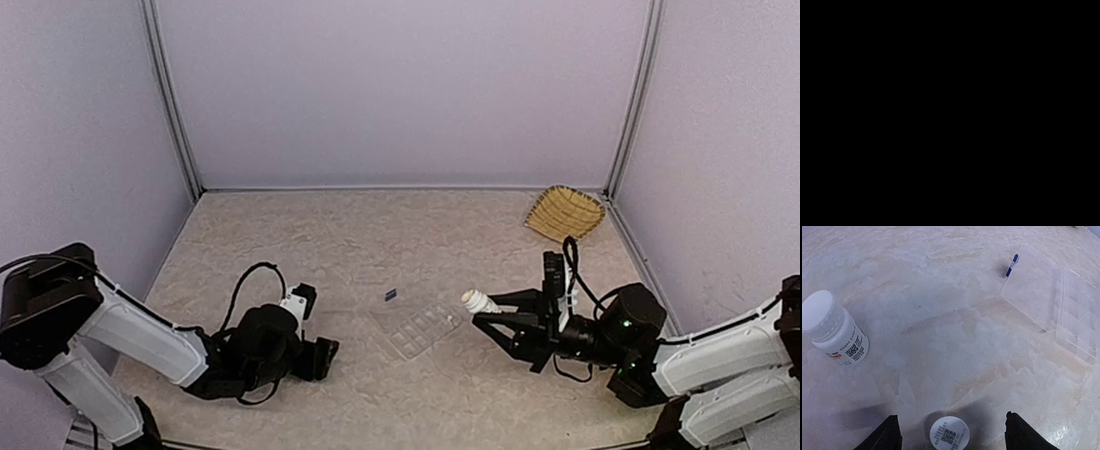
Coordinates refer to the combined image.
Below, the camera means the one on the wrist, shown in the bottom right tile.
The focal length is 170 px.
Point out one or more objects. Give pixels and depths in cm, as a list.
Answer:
- capped bottle (831, 333): 8.3 cm
- cap (949, 434): 9.6 cm

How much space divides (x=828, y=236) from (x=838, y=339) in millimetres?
272

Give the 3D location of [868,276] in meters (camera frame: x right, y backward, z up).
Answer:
(-0.091, -0.168, 0.069)

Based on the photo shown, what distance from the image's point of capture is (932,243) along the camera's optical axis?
0.666ft

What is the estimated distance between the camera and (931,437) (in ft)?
0.308

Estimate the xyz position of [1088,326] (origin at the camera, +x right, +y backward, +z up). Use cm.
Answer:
(16.6, -16.2, 1.3)

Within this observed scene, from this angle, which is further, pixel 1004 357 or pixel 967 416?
pixel 1004 357

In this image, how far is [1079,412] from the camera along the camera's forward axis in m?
0.115

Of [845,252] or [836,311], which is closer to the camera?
[836,311]

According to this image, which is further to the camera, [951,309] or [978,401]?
[951,309]

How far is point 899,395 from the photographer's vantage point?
0.378 ft

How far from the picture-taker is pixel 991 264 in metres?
0.190

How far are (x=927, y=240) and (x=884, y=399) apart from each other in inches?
7.91

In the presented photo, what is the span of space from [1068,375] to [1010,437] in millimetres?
92

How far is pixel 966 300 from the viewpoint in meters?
0.160

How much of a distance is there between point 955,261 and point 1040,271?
0.115 m

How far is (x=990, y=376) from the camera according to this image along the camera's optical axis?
0.418 feet

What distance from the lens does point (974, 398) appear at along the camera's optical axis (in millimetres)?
119
